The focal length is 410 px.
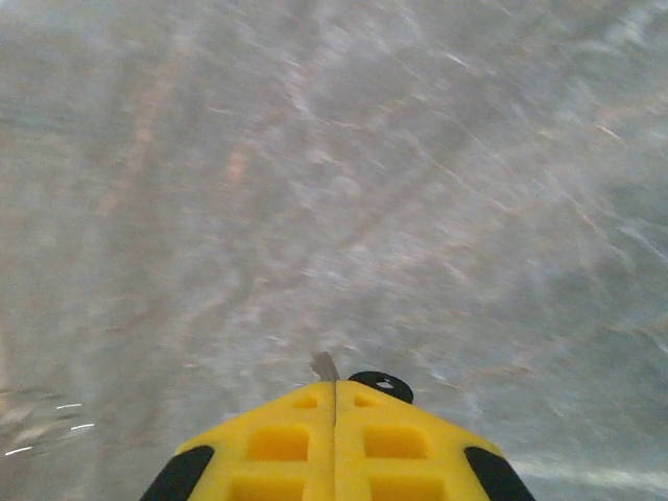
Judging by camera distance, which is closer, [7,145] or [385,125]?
[385,125]

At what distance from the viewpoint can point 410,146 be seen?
0.602 ft

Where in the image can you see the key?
[382, 386]

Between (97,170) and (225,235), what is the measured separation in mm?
182

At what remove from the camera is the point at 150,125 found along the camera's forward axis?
0.304 m

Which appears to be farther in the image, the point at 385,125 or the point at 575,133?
the point at 385,125

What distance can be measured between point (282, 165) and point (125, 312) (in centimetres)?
21.3

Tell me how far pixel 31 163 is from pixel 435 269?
479mm

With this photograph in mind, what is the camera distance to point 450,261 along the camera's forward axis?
0.576ft

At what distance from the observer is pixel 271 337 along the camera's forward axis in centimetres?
24.2

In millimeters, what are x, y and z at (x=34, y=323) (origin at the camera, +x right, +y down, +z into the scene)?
(-354, 89, 471)

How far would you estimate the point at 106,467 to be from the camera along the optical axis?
1.255 feet

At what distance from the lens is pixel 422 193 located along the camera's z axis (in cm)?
18.2

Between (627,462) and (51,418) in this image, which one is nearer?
(627,462)

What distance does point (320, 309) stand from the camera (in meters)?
0.219

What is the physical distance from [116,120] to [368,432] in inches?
13.85

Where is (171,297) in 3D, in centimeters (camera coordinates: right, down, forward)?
(-12.3, 3.8, 30.2)

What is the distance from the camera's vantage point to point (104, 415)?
1.243ft
